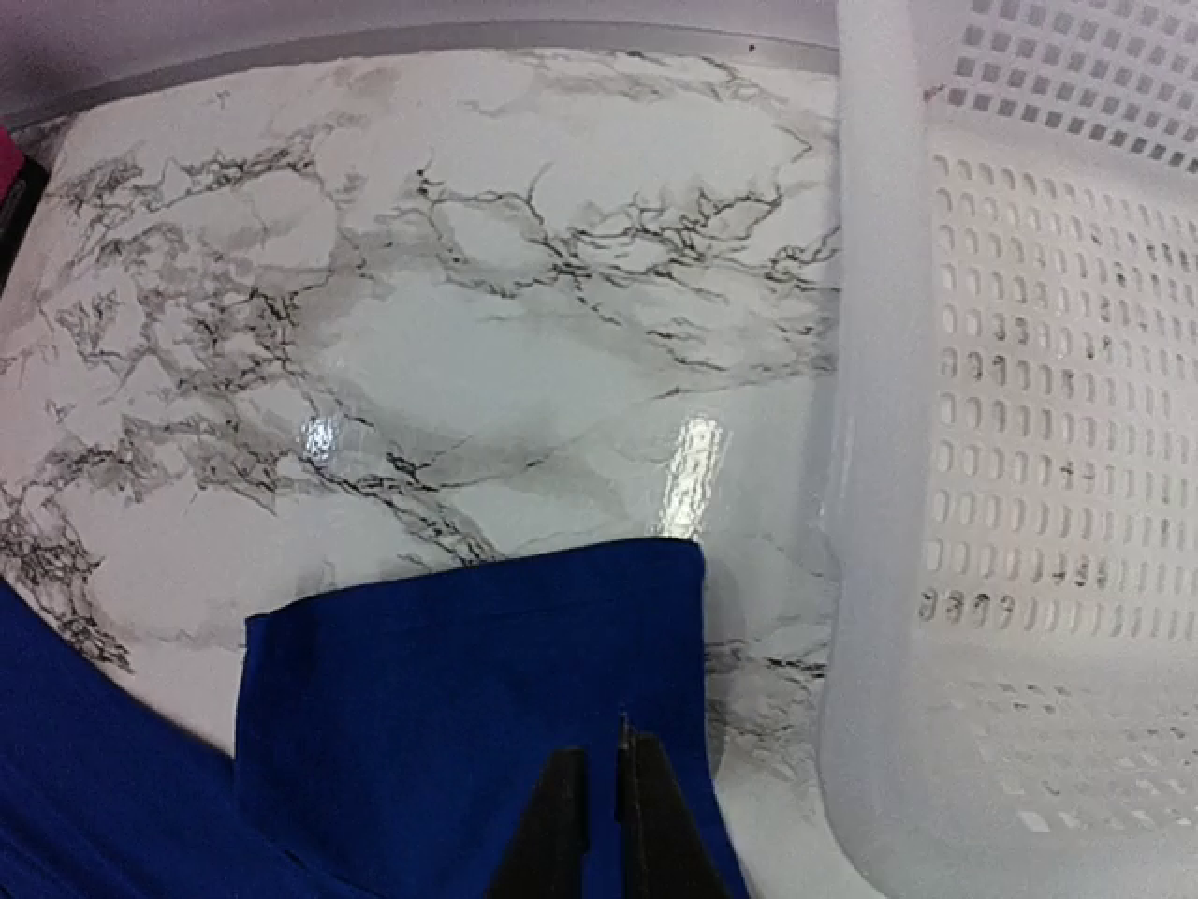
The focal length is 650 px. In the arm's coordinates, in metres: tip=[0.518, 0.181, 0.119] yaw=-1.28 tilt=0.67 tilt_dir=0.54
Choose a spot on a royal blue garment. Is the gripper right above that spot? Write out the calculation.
Royal blue garment: pixel (405, 707)
Where the gripper would land: (652, 670)
Offset right in the picture ≈ -0.087 m
Offset up in the picture ≈ -0.017 m
Picture right, in the arm's axes = (cos(yaw), sin(yaw)) = (cos(-1.28), sin(-1.28)) = (0.287, -0.958)
Picture up, in the arm's axes = (-sin(yaw), cos(yaw)) = (0.958, 0.287)
Move = offset right · picture right + offset up · picture up = -0.087 · (0.287, -0.958) + (-0.017) · (0.958, 0.287) = (-0.041, 0.078) m
New position = tip + move = (0.518, 0.181) + (-0.041, 0.078) = (0.477, 0.259) m
Distance to move = √((-0.041)² + 0.078²) = 0.088 m
Lined up (within 0.02 m)? 0.088 ≥ 0.02, so no
